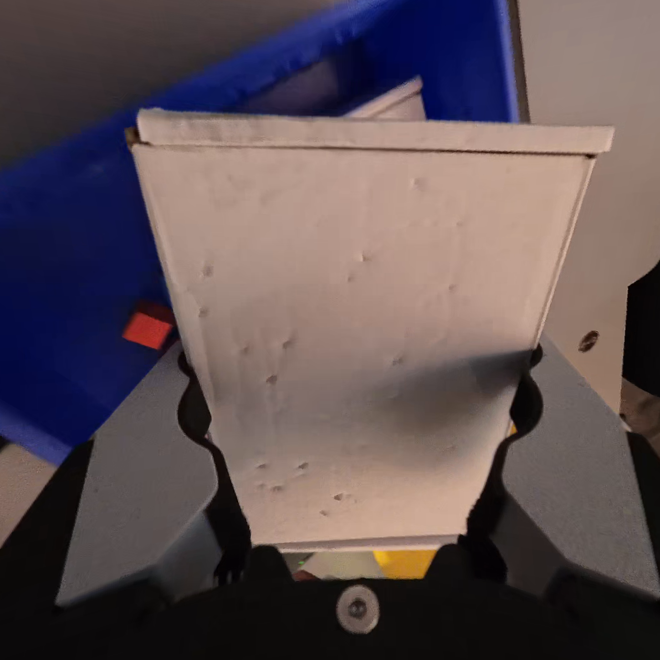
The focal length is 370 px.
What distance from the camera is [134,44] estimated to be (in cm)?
19.5

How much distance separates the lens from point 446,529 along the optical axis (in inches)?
5.47

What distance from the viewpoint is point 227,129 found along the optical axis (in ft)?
0.28

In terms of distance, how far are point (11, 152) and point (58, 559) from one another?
214 mm

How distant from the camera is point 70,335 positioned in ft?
0.80

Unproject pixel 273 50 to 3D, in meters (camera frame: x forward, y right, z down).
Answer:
(0.124, -0.016, -0.086)

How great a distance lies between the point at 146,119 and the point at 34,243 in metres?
0.18

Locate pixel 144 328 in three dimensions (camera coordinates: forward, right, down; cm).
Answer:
(23.5, -10.9, 0.1)

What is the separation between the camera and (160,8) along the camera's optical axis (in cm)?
19.2

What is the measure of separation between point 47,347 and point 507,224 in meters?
0.27

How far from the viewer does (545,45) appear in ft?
0.81

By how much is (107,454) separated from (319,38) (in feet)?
0.47

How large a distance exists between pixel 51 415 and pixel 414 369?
0.744 ft

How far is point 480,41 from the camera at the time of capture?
149mm

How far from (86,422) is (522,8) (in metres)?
0.38

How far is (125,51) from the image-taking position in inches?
7.69

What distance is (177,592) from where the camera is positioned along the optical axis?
63 millimetres

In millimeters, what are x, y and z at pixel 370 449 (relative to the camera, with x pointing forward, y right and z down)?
(122, 15, 42)
